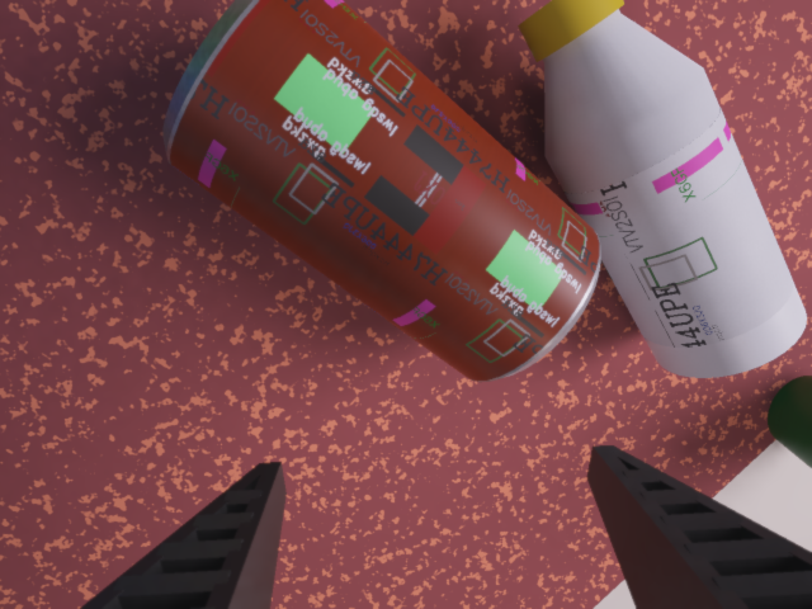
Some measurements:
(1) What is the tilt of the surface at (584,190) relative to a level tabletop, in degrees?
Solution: 75
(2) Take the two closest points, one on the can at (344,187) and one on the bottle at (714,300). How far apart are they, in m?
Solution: 0.005
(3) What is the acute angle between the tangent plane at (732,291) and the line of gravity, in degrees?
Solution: 77
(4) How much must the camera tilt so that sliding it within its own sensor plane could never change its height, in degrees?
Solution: 17
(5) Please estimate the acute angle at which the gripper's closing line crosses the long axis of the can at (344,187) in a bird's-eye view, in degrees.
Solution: 40
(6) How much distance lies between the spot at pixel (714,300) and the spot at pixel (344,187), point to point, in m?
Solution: 0.129
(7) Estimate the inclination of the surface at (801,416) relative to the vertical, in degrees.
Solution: 10
